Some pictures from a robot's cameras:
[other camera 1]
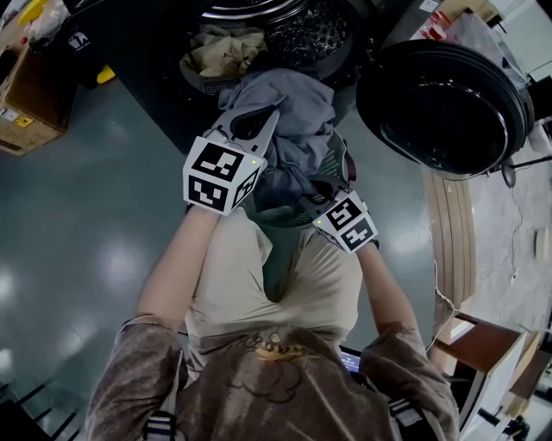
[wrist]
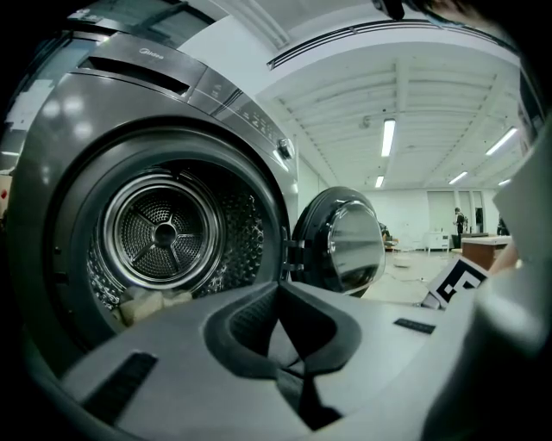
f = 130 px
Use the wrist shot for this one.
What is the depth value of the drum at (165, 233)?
46.8 centimetres
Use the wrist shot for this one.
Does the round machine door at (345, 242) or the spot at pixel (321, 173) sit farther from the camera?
the spot at pixel (321, 173)
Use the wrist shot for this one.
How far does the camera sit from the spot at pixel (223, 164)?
21.7 centimetres
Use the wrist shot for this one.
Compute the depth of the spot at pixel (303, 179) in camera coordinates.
291.6 centimetres
